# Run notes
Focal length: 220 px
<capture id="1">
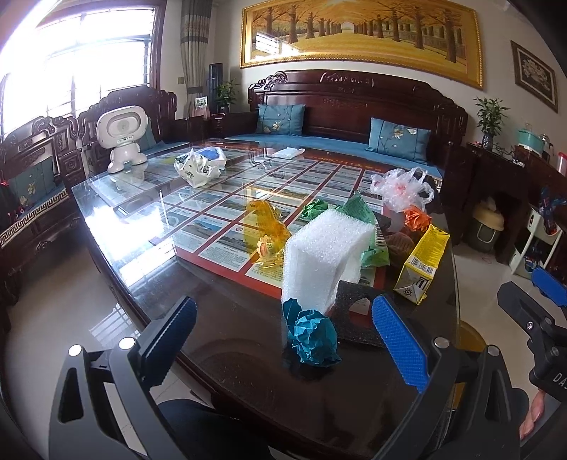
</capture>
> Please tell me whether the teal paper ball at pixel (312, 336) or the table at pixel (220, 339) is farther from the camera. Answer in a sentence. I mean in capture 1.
Of the teal paper ball at pixel (312, 336) and the table at pixel (220, 339), the one farther from the camera is the table.
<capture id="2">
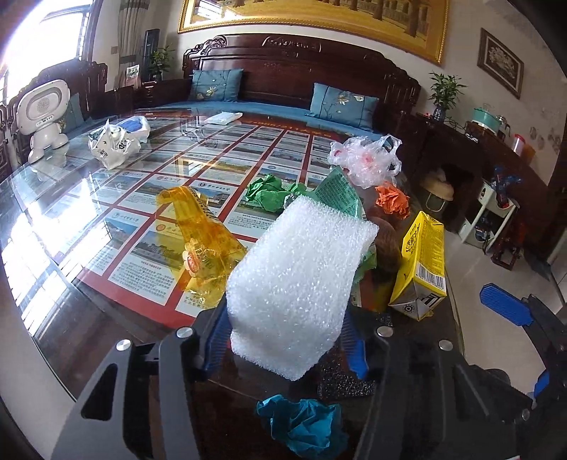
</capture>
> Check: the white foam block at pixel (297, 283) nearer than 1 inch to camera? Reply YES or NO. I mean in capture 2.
NO
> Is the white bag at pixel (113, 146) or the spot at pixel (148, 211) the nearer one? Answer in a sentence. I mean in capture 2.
Comparing the white bag at pixel (113, 146) and the spot at pixel (148, 211), the smaller distance from the camera belongs to the spot at pixel (148, 211).
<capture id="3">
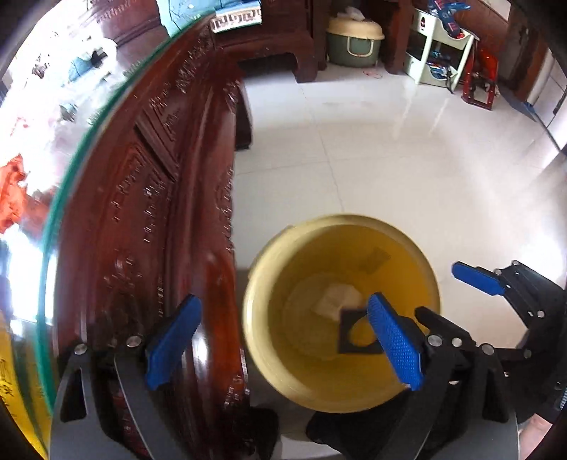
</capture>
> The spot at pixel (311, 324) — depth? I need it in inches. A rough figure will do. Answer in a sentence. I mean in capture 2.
The spot at pixel (311, 324) appears at a camera distance of 3 inches.
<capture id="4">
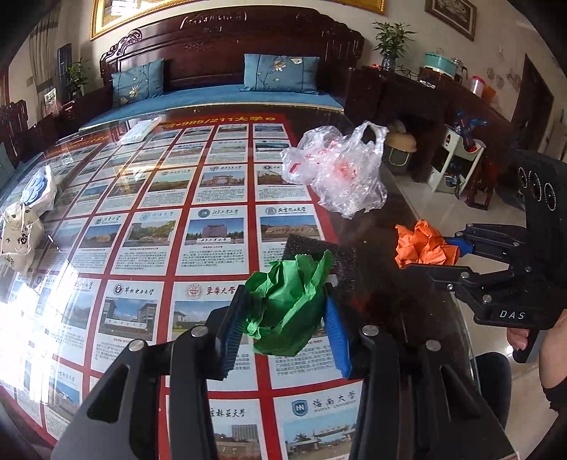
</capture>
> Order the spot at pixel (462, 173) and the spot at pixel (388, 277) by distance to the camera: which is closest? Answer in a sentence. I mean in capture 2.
Of the spot at pixel (462, 173) and the spot at pixel (388, 277), the camera is closer to the spot at pixel (388, 277).
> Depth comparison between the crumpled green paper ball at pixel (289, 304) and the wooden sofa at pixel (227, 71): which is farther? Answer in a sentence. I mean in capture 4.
As for the crumpled green paper ball at pixel (289, 304) and the wooden sofa at pixel (227, 71), the farther away is the wooden sofa.
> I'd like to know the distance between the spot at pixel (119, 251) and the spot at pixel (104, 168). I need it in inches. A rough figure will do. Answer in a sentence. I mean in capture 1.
The vector from the spot at pixel (119, 251) to the spot at pixel (104, 168) has a length of 53 inches.
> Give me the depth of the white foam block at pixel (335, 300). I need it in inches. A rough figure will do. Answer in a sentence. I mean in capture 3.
The camera sees the white foam block at pixel (335, 300) at a depth of 19 inches.
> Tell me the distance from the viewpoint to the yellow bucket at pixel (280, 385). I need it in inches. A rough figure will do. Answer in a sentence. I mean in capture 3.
The yellow bucket at pixel (280, 385) appears at a camera distance of 9 inches.
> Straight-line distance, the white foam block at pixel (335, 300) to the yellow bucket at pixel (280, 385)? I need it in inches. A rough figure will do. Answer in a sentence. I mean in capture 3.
Going straight from the white foam block at pixel (335, 300) to the yellow bucket at pixel (280, 385) covers 11 inches.
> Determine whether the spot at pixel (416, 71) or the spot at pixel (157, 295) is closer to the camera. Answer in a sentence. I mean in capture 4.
Looking at the spot at pixel (416, 71) and the spot at pixel (157, 295), the camera sits closer to the spot at pixel (157, 295).
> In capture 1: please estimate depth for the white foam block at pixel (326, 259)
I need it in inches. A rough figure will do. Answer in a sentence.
The distance between the lens and the white foam block at pixel (326, 259) is 6 inches.
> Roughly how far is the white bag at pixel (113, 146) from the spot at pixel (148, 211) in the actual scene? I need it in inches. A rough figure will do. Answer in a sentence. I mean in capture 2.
In the real scene, the white bag at pixel (113, 146) and the spot at pixel (148, 211) are separated by 9 inches, point to point.
